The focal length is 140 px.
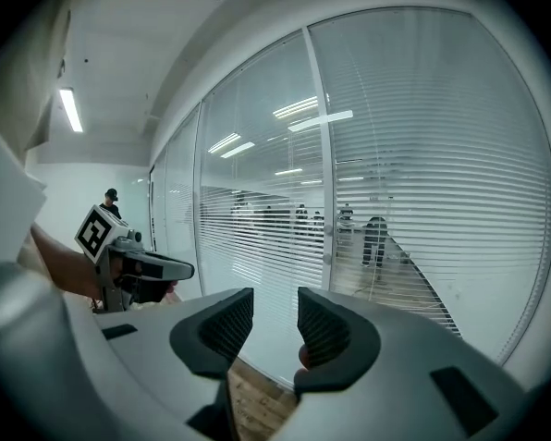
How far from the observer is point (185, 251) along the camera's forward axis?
1310 millimetres

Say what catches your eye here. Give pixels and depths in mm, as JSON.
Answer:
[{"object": "blinds", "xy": [375, 239], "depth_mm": 395}]

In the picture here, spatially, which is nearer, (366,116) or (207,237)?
(366,116)

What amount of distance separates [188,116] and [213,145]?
3.066ft

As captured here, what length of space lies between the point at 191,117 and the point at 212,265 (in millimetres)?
1530

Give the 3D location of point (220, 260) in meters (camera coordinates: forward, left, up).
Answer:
(0.905, 0.376, -0.272)

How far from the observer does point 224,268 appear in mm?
888

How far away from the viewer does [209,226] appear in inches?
37.77

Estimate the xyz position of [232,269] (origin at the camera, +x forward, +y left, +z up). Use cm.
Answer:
(83.2, 26.9, -30.7)

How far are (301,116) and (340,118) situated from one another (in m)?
0.171

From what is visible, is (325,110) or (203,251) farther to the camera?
(203,251)

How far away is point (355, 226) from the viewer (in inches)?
17.03

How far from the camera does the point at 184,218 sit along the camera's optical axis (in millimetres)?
1260

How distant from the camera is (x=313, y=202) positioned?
51.4 centimetres

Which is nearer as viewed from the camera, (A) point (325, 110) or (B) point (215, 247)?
(A) point (325, 110)

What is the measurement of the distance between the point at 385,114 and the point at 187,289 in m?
2.134

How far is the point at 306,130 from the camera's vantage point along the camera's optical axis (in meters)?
0.507

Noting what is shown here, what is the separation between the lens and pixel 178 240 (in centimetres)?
141.6
